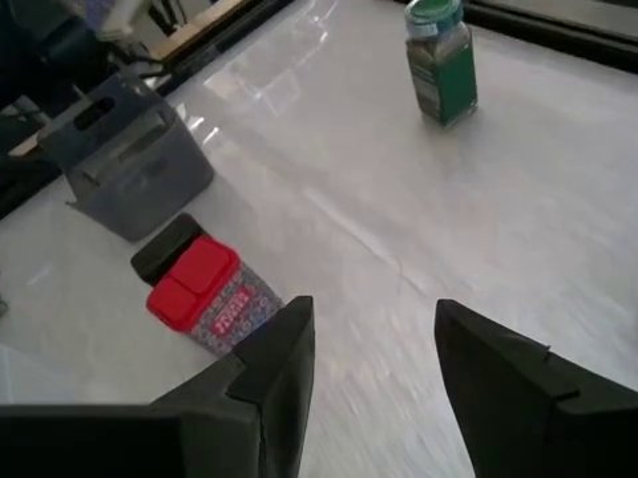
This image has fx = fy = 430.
Q1. Which is closer: the spot at pixel (326,410), the spot at pixel (95,175)?
A1. the spot at pixel (326,410)

Q2. The spot at pixel (331,258) and the spot at pixel (515,60): which is further from the camera?
A2. the spot at pixel (515,60)

Q3. Is the spot at pixel (461,138) more distant from the camera than 100 cm? Yes or no?
A3. no

Q4. Give me the range from the camera to the spot at pixel (1,39). Use cm.
A4. 94.0 cm

Q5. Estimate how far from the lens the spot at pixel (400,21) is. Use cm.
A5. 57.3 cm

Q6. How far is the spot at pixel (461,138) to the spot at pixel (326,410)? Use cm.
A6. 27.3 cm

